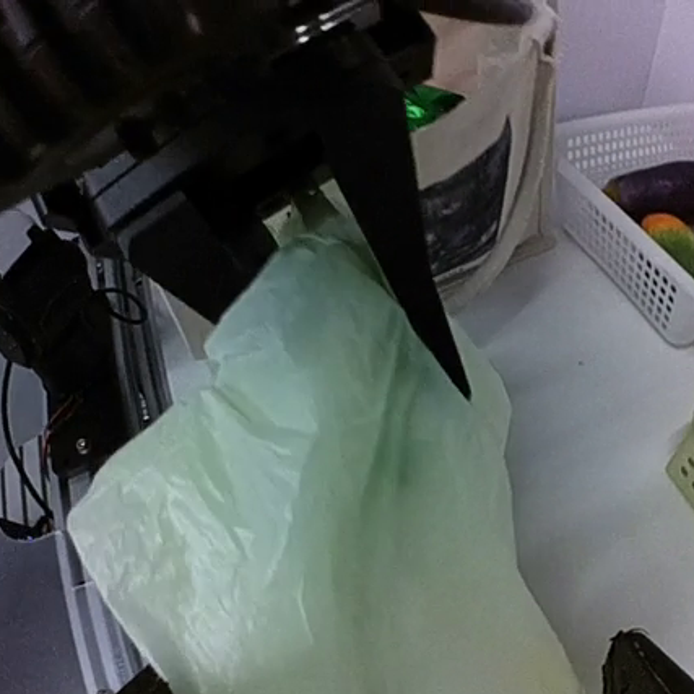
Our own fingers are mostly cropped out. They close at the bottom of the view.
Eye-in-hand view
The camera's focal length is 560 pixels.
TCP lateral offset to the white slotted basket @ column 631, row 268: 0.203 m right
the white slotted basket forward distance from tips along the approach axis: 0.398 m
